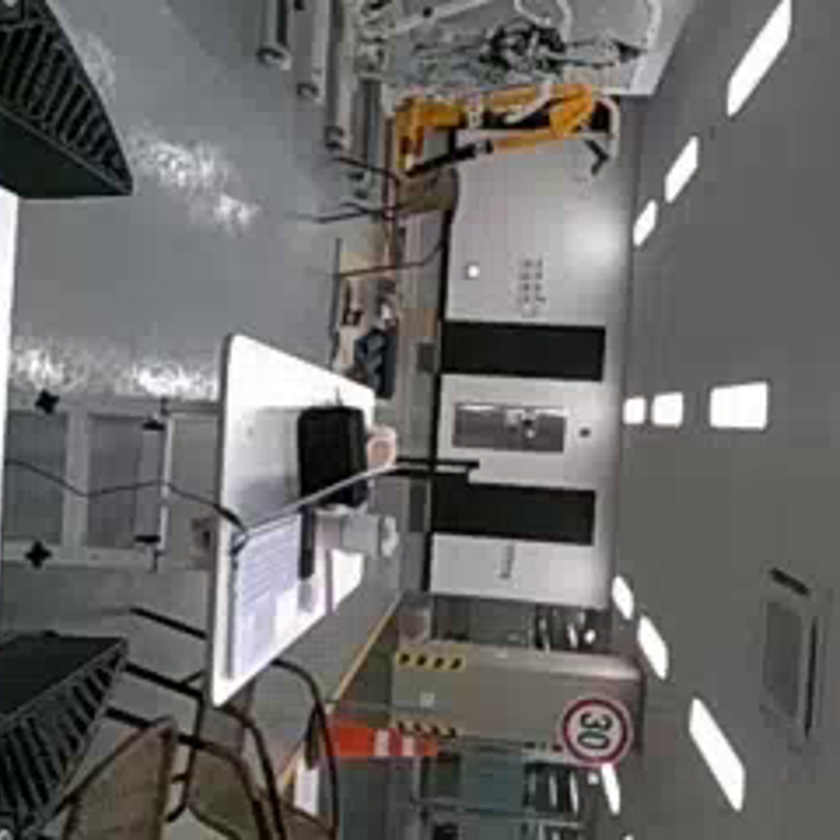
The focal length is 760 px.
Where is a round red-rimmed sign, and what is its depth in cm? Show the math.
Location: (596, 729)
Edge pixels: (561, 731), (631, 731)
Size in the image = 631 − 561 = 70 px
Actual size ≈ 44.5 cm
Depth = focal length × actual size ÷ size in the image = 760 × 44.5 ÷ 70 = 483.1 cm
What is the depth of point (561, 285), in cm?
918.6
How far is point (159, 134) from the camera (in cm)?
238.3
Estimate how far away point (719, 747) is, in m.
5.023
